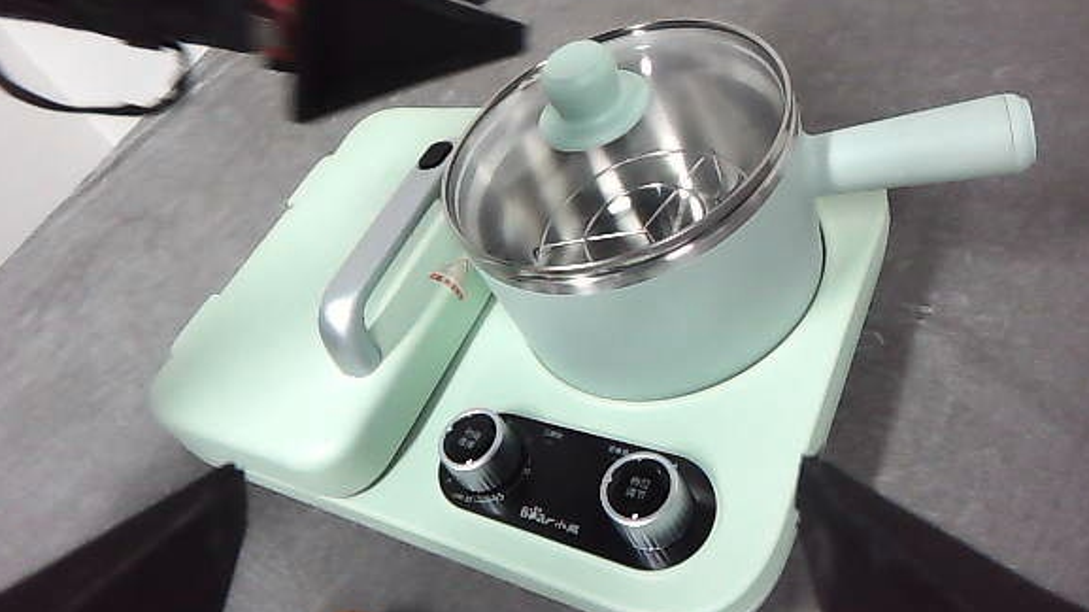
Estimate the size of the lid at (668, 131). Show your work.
Real span ≈ 15.1 cm
Edges: (457, 233), (785, 75)
Span in the image = √((785 − 457)² + (233 − 75)²) = 364 px
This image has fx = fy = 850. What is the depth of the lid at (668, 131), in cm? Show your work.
Depth = focal length × real span / span in the image = 850 × 15.1 / 364 = 35.3 cm
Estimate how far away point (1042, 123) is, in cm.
47.0
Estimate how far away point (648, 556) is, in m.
0.33
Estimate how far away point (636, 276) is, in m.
0.32
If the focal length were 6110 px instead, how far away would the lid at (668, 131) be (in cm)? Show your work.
Depth = focal length × real span / span in the image = 6110 × 15.1 / 364 = 253.5 cm
